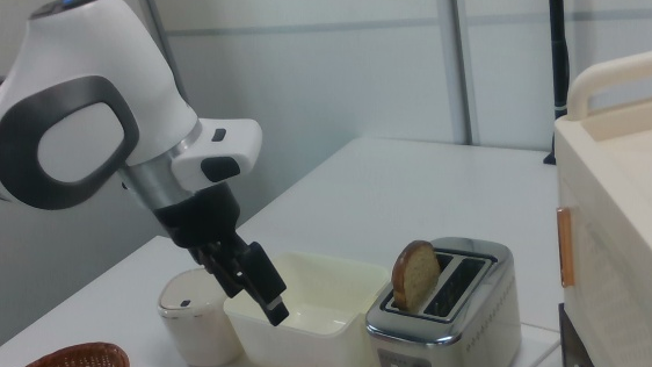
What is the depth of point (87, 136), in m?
0.534
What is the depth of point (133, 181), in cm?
61.8
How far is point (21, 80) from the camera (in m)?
0.528
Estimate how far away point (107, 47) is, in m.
0.546
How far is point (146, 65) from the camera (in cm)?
57.0
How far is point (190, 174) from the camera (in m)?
0.613
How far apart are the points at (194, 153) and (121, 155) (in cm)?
6.6
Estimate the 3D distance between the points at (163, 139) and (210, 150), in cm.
4.0
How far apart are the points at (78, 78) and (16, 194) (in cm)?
10.0
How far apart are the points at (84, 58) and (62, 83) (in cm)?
2.6
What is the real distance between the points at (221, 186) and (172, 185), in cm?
5.4
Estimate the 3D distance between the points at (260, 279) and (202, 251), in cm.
8.2
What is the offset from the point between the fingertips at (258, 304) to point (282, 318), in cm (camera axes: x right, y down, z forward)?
3.0, 1.2, -4.6
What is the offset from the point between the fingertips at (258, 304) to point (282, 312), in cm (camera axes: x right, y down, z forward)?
3.0, 0.6, -4.7
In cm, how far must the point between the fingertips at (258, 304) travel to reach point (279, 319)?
5.7
